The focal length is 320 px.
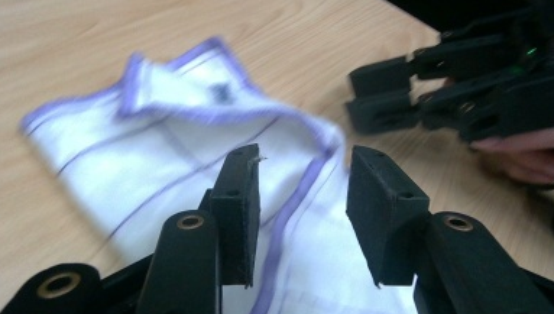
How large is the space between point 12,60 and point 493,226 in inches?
13.13

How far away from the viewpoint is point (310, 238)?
0.554ft

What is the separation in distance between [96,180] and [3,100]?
8.1 centimetres

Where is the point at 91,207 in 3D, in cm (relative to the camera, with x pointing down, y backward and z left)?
(2.6, -15.7, 9.3)

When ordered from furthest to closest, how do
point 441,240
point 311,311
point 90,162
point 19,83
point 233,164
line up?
1. point 19,83
2. point 90,162
3. point 311,311
4. point 233,164
5. point 441,240

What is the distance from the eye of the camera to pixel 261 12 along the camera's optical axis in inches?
11.82

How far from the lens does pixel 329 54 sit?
283mm

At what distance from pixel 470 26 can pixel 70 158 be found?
24.9 cm

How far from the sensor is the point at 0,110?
17.9cm

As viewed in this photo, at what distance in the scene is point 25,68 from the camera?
20.1 cm

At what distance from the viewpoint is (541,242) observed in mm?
206

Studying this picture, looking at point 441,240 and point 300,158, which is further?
point 300,158

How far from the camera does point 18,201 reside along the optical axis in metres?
0.151

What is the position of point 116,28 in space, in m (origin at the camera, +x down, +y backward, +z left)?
(-0.099, -0.243, 0.124)

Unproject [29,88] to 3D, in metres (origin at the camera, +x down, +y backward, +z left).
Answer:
(-0.042, -0.192, 0.152)

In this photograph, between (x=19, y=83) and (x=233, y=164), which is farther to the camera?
(x=19, y=83)

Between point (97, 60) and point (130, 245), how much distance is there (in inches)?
5.56

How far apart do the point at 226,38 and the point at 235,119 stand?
10.5 cm

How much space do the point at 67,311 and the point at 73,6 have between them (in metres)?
0.275

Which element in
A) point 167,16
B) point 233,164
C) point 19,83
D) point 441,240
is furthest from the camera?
point 167,16

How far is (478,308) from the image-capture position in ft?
0.155

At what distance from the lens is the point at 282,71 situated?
25.4cm
